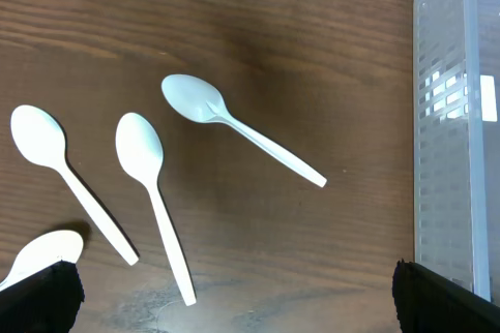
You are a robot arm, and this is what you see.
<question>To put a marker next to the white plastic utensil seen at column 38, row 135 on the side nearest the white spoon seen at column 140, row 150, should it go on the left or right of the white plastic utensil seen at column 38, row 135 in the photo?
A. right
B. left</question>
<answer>A.</answer>
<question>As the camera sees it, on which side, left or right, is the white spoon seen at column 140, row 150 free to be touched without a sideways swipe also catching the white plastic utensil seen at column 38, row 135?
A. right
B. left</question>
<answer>A.</answer>
